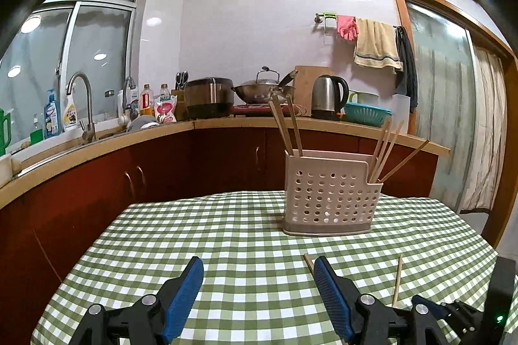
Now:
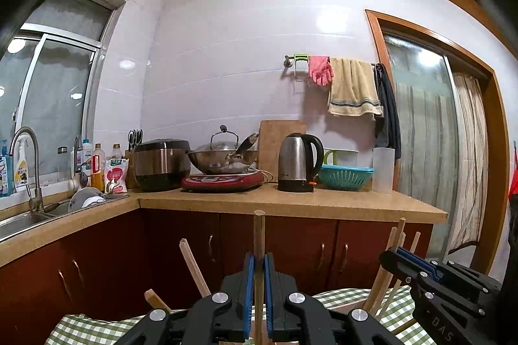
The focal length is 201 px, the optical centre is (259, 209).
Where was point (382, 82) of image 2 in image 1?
[403, 42]
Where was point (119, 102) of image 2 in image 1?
[160, 51]
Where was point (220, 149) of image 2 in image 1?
[264, 83]
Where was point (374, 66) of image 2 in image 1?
[395, 28]
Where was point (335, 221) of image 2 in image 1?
[356, 138]
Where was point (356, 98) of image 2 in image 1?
[379, 53]
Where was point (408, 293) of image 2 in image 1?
[413, 199]
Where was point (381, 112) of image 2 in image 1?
[401, 67]
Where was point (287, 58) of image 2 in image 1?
[318, 16]
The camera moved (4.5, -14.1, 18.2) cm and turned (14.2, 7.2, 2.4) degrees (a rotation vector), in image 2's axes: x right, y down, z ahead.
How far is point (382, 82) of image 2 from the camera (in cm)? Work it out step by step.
In image 1: (403, 42)
Lens distortion: too large to triangulate
Depth by eye ≈ 79.7 cm
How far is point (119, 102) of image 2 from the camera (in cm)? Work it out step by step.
In image 1: (160, 51)
Lens distortion: too large to triangulate
Depth by eye ≈ 100.6 cm
